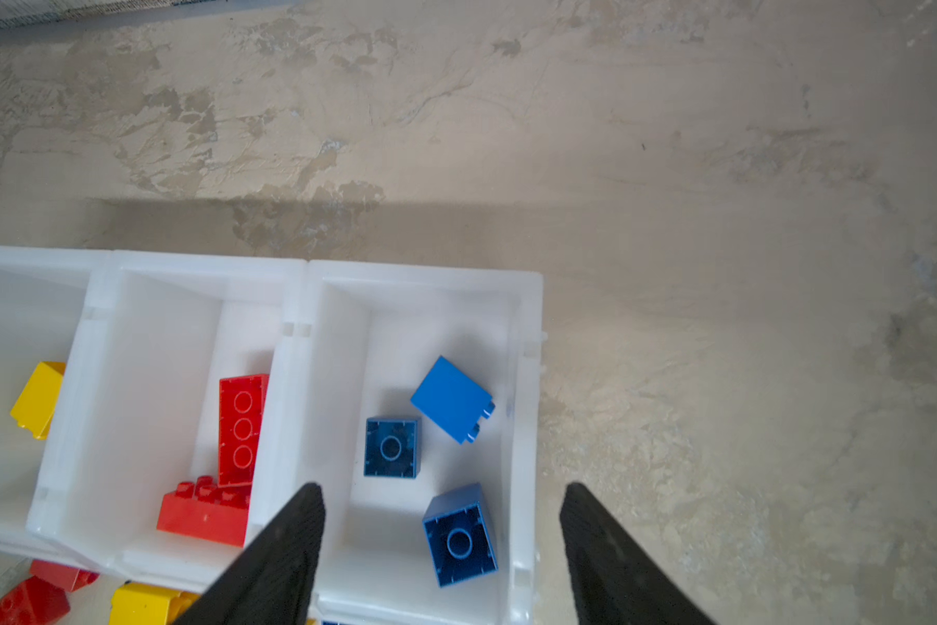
**Question:** If the yellow lego at (34, 407) were slid straight toward the blue lego at (450, 398), would it move left or right across the image? Format: JSON
**Answer:** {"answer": "right"}

**Question:** If a tool must reach the yellow lego at (34, 407) from the side not facing the blue lego at (450, 398), is that right or left, from the camera's view? Format: JSON
**Answer:** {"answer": "left"}

